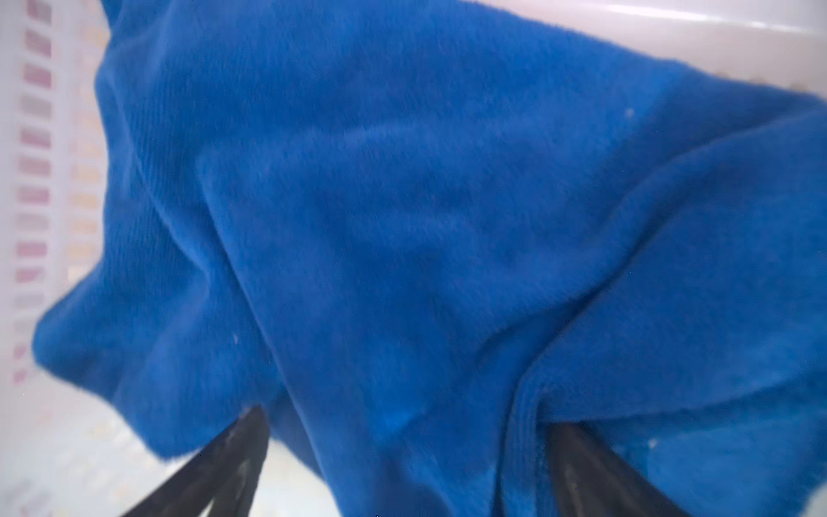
Is the blue towel @ (455, 227) on the right-hand or left-hand side of the white perforated basket @ (79, 467) in this picture? right
Which is true of the white perforated basket @ (79, 467) compared with the blue towel @ (455, 227): it is farther from the camera, or it is closer to the camera? farther
Where is the blue towel @ (455, 227) vertically in the frame compared to the white perforated basket @ (79, 467), up or down? up
